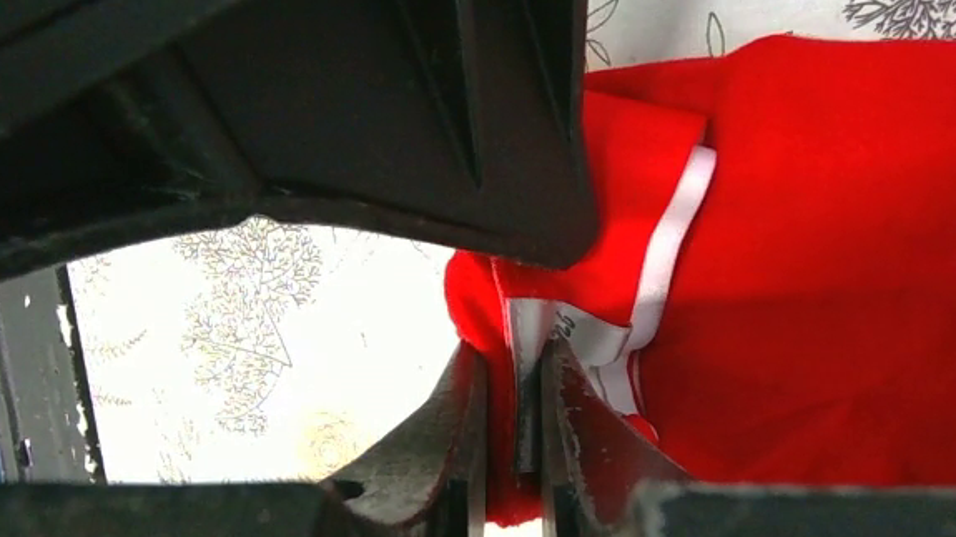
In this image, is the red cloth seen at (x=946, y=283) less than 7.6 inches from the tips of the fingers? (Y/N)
Y

